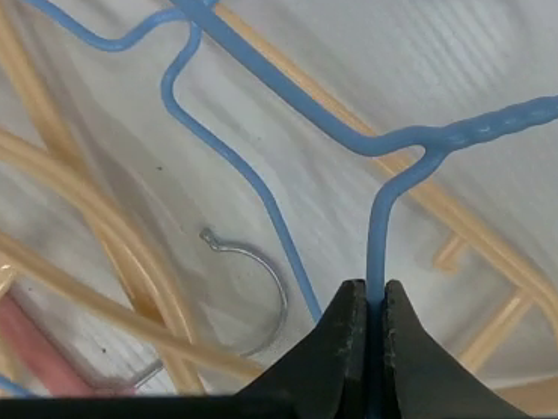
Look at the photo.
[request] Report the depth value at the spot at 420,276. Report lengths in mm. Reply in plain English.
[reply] Approximately 227 millimetres.
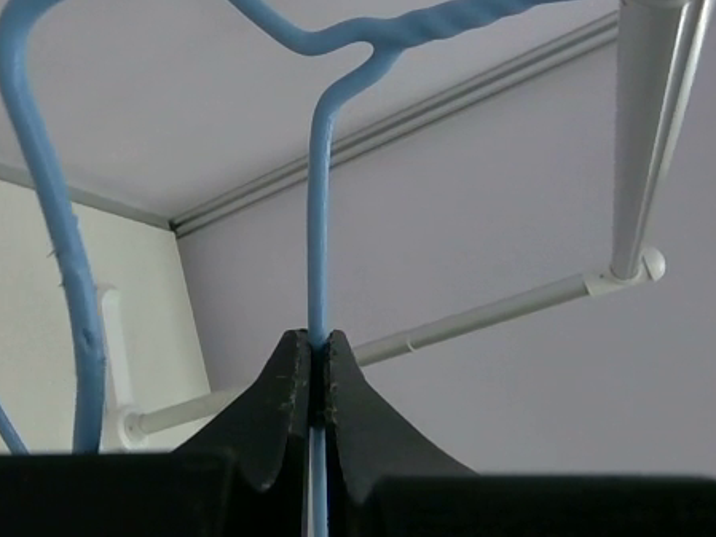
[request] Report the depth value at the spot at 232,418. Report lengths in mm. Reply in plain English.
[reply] Approximately 92 millimetres.
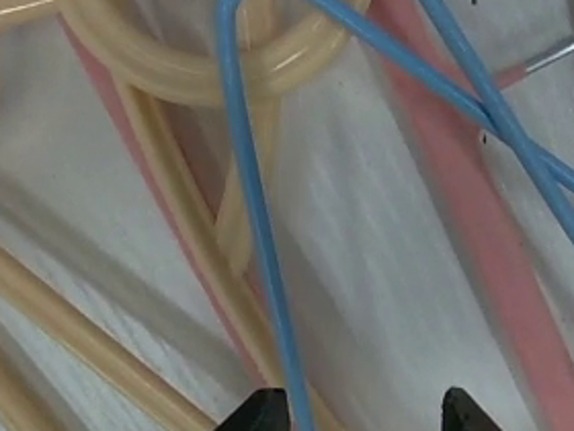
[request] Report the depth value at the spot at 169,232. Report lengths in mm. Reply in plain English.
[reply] Approximately 198 millimetres.
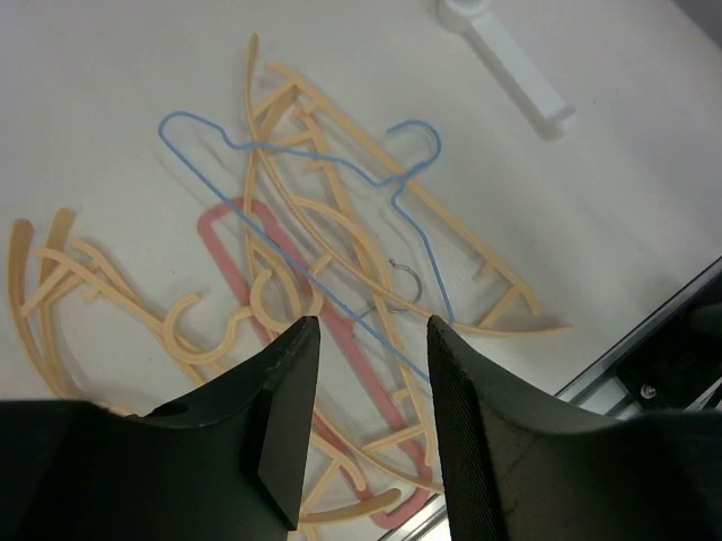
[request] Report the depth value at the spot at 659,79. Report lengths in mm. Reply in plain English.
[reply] Approximately 497 millimetres.
